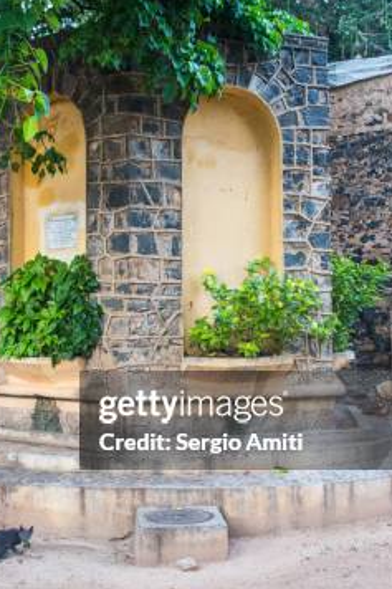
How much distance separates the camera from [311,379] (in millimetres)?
6545

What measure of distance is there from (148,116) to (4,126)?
55.0 inches

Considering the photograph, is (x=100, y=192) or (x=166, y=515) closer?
(x=166, y=515)

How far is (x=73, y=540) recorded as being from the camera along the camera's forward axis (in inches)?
206

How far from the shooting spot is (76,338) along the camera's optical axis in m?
6.06

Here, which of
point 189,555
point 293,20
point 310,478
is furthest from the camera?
point 293,20

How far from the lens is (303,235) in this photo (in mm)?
6748

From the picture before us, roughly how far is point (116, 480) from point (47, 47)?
323cm

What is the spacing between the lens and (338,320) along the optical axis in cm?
713

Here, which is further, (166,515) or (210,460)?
(210,460)

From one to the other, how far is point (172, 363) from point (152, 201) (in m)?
1.16

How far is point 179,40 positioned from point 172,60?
8.6 inches

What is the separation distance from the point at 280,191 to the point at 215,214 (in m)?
0.54

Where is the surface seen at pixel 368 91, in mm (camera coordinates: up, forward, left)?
(2627, 11284, -2228)

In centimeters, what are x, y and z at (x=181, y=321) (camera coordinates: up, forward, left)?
(-20, 631, 11)

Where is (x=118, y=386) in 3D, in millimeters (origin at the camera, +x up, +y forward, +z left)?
(-638, 6087, 543)

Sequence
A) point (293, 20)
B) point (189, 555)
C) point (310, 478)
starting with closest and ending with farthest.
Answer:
point (189, 555), point (310, 478), point (293, 20)

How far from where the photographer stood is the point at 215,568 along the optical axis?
15.5ft

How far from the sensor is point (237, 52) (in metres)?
6.54

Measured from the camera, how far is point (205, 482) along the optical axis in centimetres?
551

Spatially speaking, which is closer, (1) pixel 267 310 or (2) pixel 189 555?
(2) pixel 189 555

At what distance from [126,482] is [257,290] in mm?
1693

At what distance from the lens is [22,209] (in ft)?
22.7
